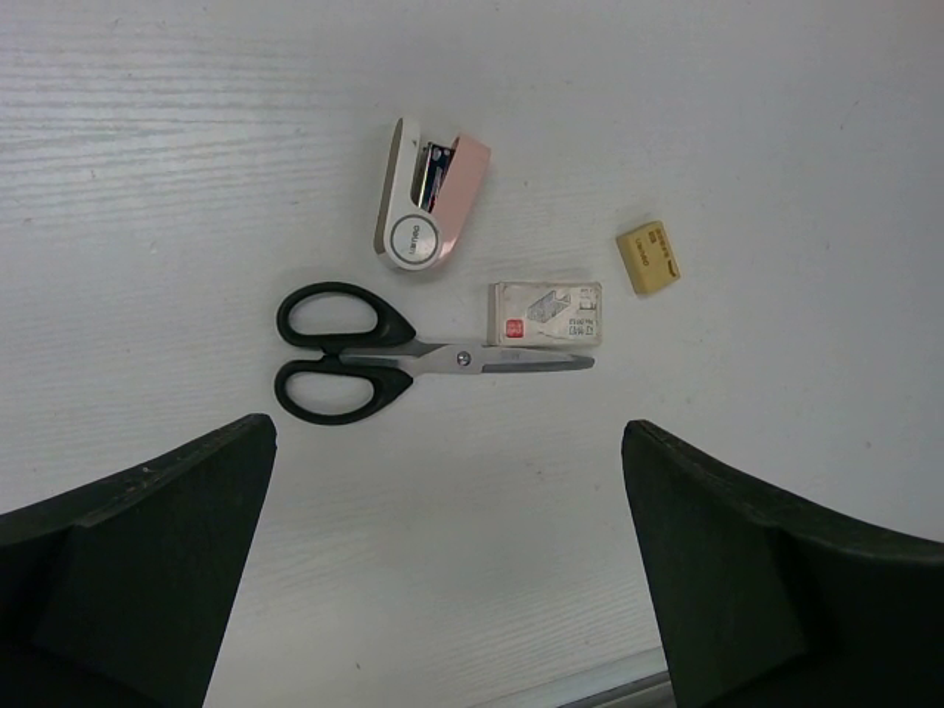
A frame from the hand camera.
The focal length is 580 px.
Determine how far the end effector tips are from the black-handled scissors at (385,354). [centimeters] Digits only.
12
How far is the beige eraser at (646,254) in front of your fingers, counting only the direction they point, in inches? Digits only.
6
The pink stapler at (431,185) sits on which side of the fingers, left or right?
left
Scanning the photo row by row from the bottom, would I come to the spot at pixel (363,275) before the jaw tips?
no
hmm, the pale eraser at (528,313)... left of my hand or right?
right
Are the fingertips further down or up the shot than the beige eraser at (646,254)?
down
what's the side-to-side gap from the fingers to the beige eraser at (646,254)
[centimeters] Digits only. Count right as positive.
10
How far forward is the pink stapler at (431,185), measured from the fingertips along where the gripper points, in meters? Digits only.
0.13
